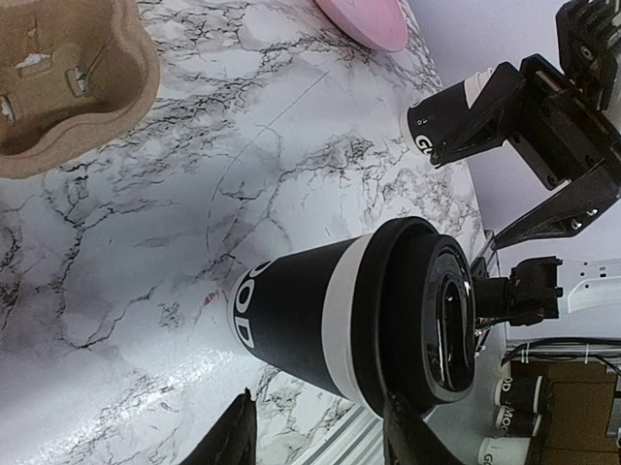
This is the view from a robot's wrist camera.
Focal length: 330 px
For this image, determine the depth of the brown cardboard cup carrier seen at 81,63.
=> Roughly 5.2 inches.
How far is it, along the gripper's heading, from the fingertips to the pink plate seen at 374,23?
=> Around 15.0 inches to go.
wrist cam: the brown cardboard cup carrier seen at 81,63 above or below the jaws' center line, how far
=> About 4.8 inches up.
Should the TCP slide left or right to align with the brown cardboard cup carrier seen at 81,63?
=> Left.
Does the pink plate seen at 374,23 sit on the left-hand side of the gripper in this picture?
=> no
